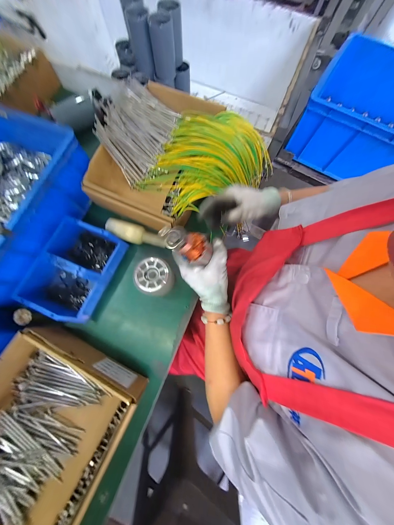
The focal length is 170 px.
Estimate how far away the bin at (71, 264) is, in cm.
41.0
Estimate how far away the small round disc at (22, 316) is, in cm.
35.6
